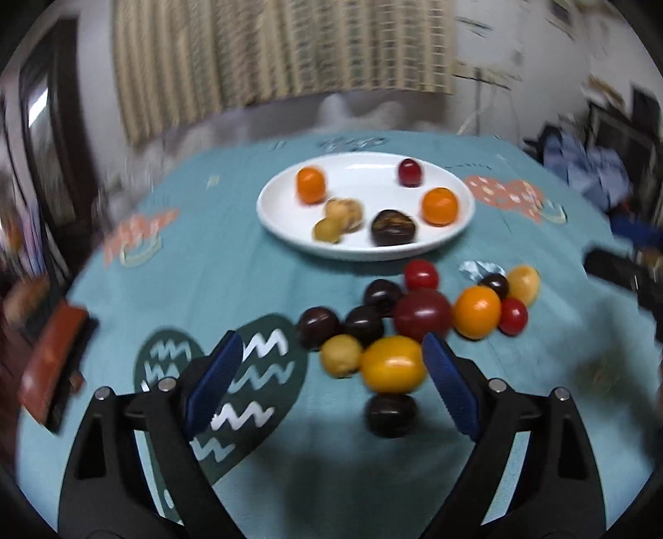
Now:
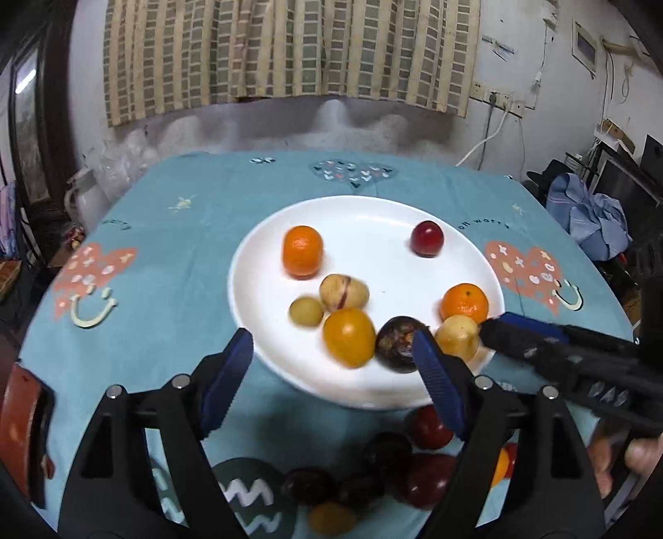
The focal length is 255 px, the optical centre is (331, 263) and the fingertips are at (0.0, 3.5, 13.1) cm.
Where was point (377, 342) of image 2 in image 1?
[372, 226]
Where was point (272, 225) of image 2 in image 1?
[287, 175]
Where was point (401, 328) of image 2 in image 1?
[386, 213]
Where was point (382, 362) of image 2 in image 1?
[377, 240]
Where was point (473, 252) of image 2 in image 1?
[449, 176]
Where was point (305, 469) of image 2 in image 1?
[317, 309]
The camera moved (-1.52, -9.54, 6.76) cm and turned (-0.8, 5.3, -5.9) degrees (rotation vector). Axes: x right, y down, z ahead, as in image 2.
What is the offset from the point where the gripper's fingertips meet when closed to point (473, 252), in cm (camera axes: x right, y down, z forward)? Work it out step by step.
Same point in image 1: (449, 176)
Lens distortion: too large to triangulate
Estimated depth ≈ 25.6 cm
Right of the camera ≈ 16.1 cm
Down from the camera ≈ -1.2 cm
From the fingertips = (right, down, depth) - fingertips = (16.1, -1.2, 25.6) - (0.0, 3.5, 13.1) = (16.1, -4.7, 12.5) cm
Is that point where the fingertips would close? no
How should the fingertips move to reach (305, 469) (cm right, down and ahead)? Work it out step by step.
Same point in image 1: (317, 309)
Lens distortion: too large to triangulate
Estimated depth ≈ 11.6 cm
Right of the camera ≈ -1.6 cm
Down from the camera ≈ 12.5 cm
From the fingertips = (right, down, depth) - fingertips = (-1.6, 12.5, 11.6) - (0.0, 3.5, 13.1) = (-1.6, 9.0, -1.5) cm
Is that point where the fingertips would close? no
